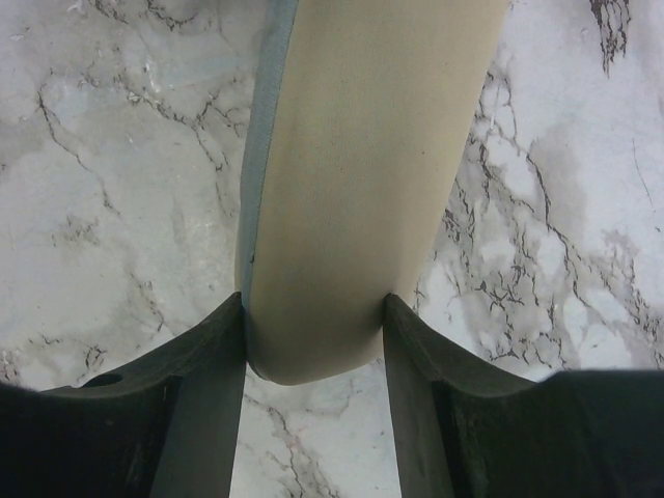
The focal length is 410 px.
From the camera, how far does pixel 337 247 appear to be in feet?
0.402

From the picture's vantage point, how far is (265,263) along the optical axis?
120mm

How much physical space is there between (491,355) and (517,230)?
6.5cm

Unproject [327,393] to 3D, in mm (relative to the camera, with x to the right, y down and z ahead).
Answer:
(-4, 72, 206)

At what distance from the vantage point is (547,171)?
0.181 m

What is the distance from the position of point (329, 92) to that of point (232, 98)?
2.79 inches

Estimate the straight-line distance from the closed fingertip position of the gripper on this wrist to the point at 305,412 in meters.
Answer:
0.087

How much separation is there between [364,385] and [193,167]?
13.2 cm

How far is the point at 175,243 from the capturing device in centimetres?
17.8

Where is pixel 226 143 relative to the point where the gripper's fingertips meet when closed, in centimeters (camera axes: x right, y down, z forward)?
(-3.9, -6.4, 1.9)

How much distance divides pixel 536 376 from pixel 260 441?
0.488 feet

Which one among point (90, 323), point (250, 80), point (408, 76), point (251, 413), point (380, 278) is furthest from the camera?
point (251, 413)

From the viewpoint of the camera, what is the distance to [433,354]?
8.9 centimetres

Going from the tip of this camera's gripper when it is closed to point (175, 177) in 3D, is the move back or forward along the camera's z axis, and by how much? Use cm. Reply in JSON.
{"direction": "forward", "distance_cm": 2.1}

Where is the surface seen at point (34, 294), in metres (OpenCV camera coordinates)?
(-0.134, 0.019, 0.180)

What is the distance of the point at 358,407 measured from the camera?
20.9cm

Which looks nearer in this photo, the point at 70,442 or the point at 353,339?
the point at 70,442

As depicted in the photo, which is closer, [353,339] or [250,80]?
[353,339]

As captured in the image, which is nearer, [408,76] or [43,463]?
[43,463]

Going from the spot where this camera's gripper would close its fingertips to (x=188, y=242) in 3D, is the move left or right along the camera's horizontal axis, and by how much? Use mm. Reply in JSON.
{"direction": "left", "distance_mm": 58}

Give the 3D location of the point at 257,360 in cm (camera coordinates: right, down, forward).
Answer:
(-2.5, 3.6, 13.2)

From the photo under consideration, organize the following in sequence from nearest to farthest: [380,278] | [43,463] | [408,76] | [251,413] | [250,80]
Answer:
[43,463], [408,76], [380,278], [250,80], [251,413]

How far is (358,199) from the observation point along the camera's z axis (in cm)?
11.9

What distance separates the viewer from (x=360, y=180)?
4.62 inches

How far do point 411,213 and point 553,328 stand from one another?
0.127m

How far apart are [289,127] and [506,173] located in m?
0.113

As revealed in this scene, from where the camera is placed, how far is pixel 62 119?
0.527 feet
